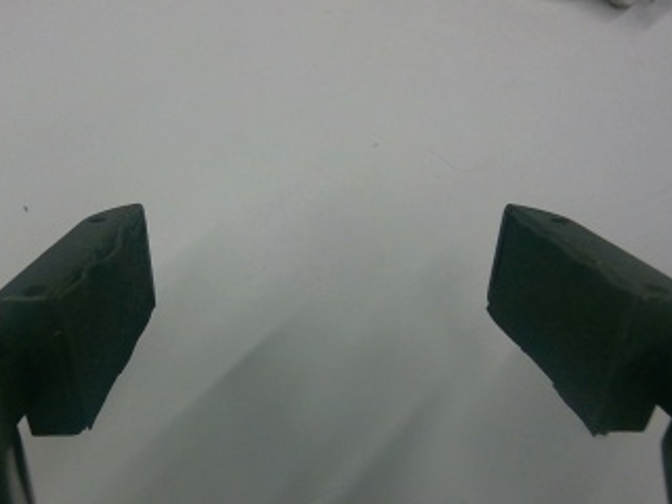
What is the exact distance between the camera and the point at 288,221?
146 millimetres

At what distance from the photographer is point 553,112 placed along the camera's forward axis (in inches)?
6.85

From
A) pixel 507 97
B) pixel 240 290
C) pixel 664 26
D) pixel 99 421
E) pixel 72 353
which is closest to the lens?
pixel 72 353

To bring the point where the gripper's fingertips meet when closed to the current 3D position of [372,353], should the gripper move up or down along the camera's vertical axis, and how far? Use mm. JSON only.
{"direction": "down", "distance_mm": 32}

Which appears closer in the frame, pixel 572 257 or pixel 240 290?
pixel 572 257

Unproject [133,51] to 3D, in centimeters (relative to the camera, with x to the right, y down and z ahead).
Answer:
(-9.1, -9.0, 19.5)

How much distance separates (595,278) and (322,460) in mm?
71

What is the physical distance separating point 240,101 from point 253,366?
10.7cm

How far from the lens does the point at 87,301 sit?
7.2 cm

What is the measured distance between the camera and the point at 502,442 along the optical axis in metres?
0.112

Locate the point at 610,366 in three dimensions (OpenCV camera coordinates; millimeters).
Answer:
(42, 18, 74)

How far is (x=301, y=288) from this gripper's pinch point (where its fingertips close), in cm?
3.0

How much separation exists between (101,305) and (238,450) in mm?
53

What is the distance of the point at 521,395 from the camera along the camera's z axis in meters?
0.118

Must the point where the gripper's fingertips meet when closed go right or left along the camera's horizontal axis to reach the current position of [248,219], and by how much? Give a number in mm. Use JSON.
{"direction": "left", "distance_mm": 23}

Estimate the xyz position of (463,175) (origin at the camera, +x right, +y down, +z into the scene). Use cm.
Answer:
(4.2, -2.6, 15.7)

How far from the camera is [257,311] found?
129mm

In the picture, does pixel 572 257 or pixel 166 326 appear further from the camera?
pixel 166 326

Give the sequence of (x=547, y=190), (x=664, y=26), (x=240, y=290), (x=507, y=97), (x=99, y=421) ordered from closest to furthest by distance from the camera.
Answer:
(x=99, y=421), (x=240, y=290), (x=547, y=190), (x=507, y=97), (x=664, y=26)

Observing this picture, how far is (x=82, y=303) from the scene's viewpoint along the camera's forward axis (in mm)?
71

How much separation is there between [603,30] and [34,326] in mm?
233

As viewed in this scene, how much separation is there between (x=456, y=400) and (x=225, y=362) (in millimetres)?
60

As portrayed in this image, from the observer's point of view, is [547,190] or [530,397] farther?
[547,190]

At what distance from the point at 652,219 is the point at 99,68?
0.705ft

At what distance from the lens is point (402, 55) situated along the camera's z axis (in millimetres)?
192

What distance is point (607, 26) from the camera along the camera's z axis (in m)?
0.202

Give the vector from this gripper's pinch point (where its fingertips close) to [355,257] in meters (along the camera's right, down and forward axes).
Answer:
(0.011, 0.006, 0.031)
